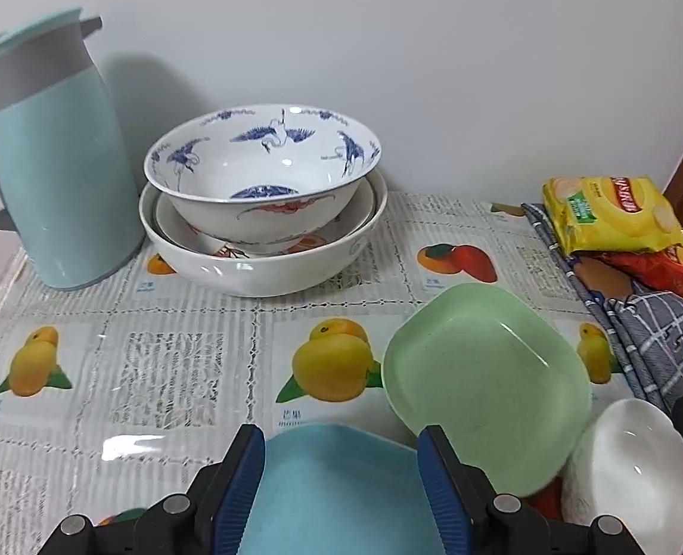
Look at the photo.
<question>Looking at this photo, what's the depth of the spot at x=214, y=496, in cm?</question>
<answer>roughly 7.0 centimeters</answer>
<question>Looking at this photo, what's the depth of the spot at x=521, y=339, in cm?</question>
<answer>roughly 26.1 centimeters</answer>
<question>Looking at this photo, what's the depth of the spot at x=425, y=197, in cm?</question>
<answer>roughly 42.1 centimeters</answer>
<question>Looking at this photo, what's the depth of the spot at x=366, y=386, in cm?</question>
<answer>roughly 23.3 centimeters</answer>
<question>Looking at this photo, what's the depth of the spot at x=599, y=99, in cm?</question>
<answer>roughly 35.2 centimeters</answer>
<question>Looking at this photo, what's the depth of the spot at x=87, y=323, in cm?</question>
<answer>roughly 24.5 centimeters</answer>
